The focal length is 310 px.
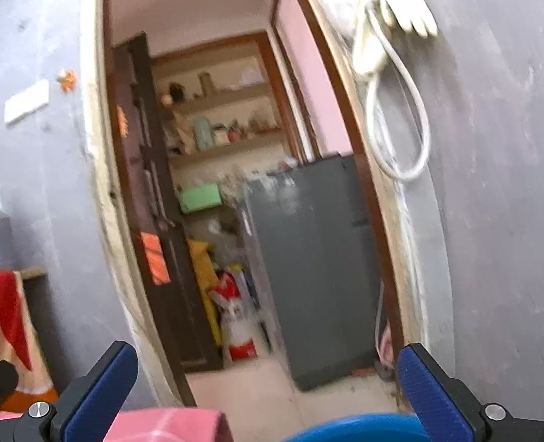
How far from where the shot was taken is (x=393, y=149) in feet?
2.502

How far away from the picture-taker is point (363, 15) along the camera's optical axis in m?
0.625

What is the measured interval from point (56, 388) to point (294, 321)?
855mm

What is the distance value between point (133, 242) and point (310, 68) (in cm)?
131.1

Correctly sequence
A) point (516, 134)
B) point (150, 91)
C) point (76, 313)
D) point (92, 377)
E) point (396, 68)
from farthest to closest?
point (150, 91)
point (396, 68)
point (76, 313)
point (516, 134)
point (92, 377)

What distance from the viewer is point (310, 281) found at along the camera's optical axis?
112.0 centimetres

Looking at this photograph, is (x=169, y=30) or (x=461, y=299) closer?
(x=461, y=299)

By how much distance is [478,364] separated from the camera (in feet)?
2.097

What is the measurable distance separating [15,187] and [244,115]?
1665mm

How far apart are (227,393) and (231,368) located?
25.9cm

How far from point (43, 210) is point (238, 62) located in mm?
1894

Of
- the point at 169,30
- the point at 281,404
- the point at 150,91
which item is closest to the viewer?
the point at 281,404

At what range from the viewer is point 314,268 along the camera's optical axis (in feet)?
3.689

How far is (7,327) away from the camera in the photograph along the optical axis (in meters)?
0.455

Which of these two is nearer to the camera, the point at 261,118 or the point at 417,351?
the point at 417,351

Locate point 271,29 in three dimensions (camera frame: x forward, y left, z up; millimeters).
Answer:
(1950, -4, 1392)

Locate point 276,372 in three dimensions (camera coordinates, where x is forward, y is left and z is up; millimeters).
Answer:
(1356, -24, -716)

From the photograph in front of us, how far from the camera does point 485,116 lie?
49.8 centimetres

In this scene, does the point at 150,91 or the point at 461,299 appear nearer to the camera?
the point at 461,299

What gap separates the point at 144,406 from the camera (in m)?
0.688

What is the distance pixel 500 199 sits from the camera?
0.517 meters

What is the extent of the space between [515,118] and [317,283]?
0.869 meters

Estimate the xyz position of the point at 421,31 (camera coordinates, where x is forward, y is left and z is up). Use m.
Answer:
(0.496, -0.303, 0.394)
